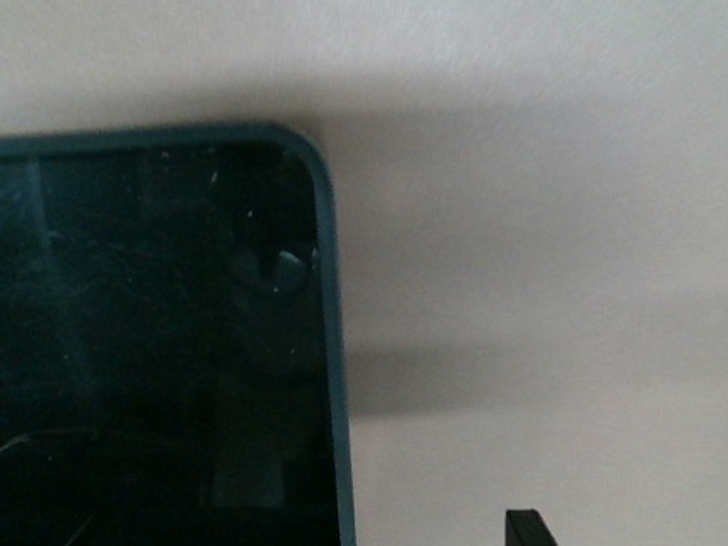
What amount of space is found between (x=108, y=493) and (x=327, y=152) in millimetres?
166

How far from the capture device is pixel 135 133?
0.221m

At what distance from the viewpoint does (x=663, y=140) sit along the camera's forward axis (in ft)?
0.713

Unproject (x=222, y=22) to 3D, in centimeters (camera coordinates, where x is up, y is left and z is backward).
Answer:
(8.1, 4.6, -21.0)

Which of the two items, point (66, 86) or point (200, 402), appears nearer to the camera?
point (66, 86)

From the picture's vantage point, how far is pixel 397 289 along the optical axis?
0.235m

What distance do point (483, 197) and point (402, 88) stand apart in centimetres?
4.6

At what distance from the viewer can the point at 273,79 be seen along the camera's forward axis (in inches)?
8.46

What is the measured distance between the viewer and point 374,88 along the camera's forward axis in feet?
0.706

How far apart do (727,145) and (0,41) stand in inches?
9.59

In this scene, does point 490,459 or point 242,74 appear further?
point 490,459

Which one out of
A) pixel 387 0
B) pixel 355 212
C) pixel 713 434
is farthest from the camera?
pixel 713 434

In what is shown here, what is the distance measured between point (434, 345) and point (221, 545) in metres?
0.126

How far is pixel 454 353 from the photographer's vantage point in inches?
9.54

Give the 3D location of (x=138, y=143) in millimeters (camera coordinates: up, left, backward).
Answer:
(44, 77, -222)

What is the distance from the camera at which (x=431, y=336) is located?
24.1 cm

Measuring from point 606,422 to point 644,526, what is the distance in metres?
0.053

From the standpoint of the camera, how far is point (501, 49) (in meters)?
0.210

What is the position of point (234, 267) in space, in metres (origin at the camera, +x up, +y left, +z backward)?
(0.002, 0.046, -0.233)

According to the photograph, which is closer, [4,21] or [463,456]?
[4,21]

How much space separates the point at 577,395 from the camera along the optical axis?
0.807 ft

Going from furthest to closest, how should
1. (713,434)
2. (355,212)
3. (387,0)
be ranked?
(713,434), (355,212), (387,0)

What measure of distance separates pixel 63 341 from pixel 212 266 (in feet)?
0.221
